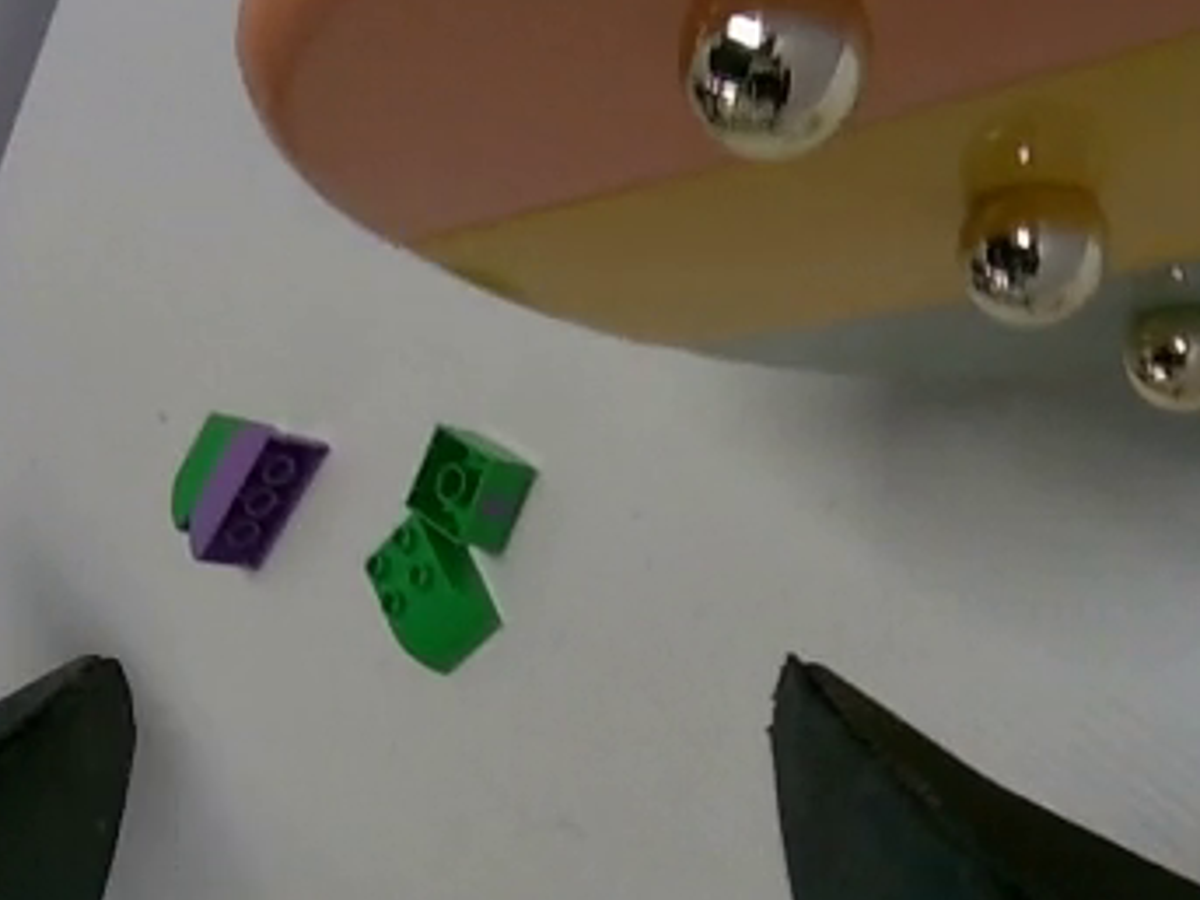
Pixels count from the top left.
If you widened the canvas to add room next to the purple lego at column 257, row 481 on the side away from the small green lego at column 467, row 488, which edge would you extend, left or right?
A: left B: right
A
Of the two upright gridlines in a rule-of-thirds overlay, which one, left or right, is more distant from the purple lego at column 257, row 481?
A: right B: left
A
